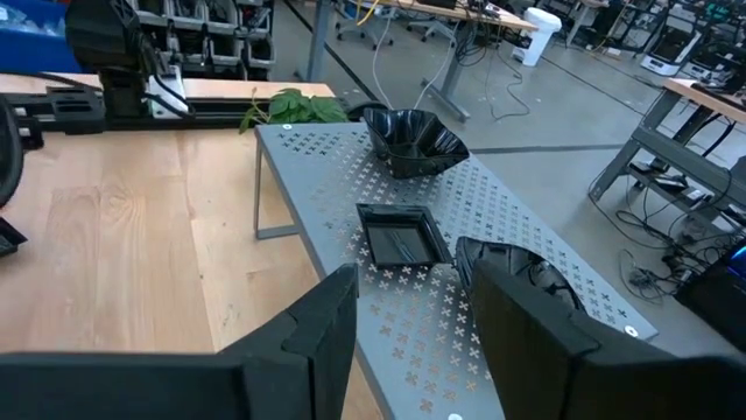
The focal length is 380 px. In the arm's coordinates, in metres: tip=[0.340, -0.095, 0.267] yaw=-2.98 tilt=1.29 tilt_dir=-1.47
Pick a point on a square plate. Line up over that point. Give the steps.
Square plate: pixel (402, 233)
Spot straight below the gripper: below the picture
Error right in the picture ≈ 0.034 m
Error up in the picture ≈ 0.151 m
Picture right, in the arm's axes = (cos(yaw), sin(yaw)) = (cos(-2.98), sin(-2.98)) = (-0.987, -0.161)
Picture up, in the arm's axes = (-sin(yaw), cos(yaw)) = (0.161, -0.987)
Move = error right · picture right + error up · picture up = 0.034 · (-0.987, -0.161) + 0.151 · (0.161, -0.987) = (-0.009, -0.155) m
Target = tip + move = (0.340, -0.095) + (-0.009, -0.155) = (0.331, -0.250) m
Distance to move = √((-0.009)² + (-0.155)²) = 0.155 m
Lined up to begin with (within 0.02 m)? 0.155 ≥ 0.02, so no
